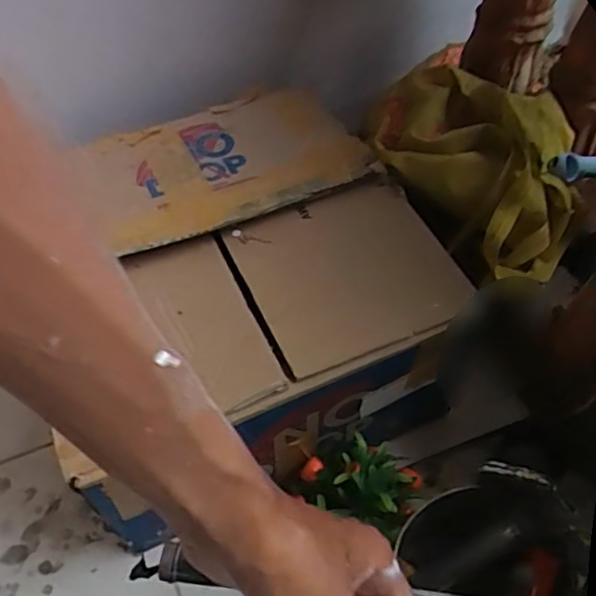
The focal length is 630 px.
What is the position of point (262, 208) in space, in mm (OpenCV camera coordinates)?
(-36, -92, 647)

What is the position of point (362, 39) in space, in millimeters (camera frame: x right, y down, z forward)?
(106, -424, 1039)

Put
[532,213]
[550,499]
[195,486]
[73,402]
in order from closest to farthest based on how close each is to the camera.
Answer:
1. [73,402]
2. [195,486]
3. [550,499]
4. [532,213]

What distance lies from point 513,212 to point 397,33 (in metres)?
0.460

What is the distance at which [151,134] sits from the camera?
28.88 inches

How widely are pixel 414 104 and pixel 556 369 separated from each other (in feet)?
1.124

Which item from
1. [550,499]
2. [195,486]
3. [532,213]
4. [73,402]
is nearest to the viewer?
[73,402]

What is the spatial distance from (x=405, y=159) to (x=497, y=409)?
30.7 cm

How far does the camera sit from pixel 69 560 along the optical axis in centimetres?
65.7

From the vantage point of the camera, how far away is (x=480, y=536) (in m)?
0.553

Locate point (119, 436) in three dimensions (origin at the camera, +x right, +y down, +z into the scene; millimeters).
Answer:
(-68, 53, 242)

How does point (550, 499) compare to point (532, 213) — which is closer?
point (550, 499)

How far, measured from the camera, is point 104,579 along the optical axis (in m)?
0.649

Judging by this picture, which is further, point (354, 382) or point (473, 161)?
point (473, 161)

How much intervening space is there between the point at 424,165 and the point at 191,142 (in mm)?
273

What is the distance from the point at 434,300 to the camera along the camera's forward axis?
0.591 metres

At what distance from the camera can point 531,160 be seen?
2.374 feet

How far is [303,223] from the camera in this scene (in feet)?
2.157

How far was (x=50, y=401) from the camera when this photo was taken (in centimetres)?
23.5

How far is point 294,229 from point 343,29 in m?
0.503

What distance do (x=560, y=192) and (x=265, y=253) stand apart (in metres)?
0.341

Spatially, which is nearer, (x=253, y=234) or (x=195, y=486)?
(x=195, y=486)

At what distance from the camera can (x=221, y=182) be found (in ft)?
2.247
